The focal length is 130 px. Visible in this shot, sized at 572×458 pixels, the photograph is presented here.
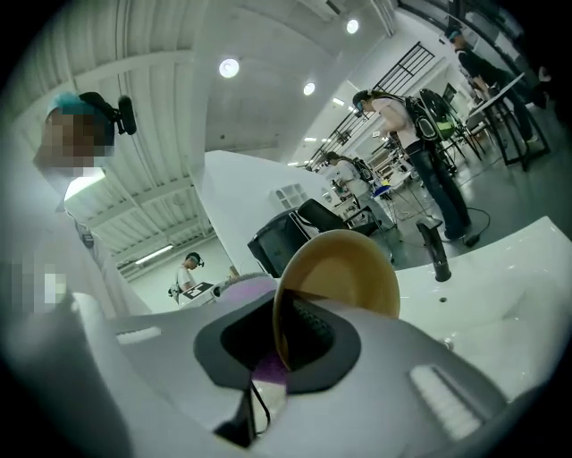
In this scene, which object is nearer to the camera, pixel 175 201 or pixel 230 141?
pixel 175 201

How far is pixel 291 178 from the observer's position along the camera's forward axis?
389.2 cm

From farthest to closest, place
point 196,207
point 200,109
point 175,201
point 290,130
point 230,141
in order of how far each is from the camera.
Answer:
point 290,130
point 230,141
point 196,207
point 175,201
point 200,109

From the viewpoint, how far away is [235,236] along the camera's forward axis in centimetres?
174.2

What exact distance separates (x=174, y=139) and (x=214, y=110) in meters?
3.41

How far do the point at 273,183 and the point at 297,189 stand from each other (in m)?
0.64

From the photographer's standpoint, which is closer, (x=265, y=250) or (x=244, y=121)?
(x=265, y=250)

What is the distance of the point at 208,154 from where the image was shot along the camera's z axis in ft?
9.49

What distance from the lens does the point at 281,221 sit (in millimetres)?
1497

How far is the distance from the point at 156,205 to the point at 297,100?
638.3 cm

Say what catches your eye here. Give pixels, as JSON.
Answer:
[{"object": "bowl", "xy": [345, 268]}]

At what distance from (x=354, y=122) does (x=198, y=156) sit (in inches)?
236.77

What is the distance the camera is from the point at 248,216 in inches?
107.12

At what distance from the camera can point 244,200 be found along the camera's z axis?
2842 millimetres

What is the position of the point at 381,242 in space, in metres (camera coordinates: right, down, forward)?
(1.422, 0.263, 1.694)

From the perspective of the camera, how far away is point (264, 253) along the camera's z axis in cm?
181.8

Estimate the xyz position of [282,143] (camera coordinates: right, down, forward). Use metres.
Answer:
(0.021, -4.549, 6.942)

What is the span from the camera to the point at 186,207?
9.312 feet
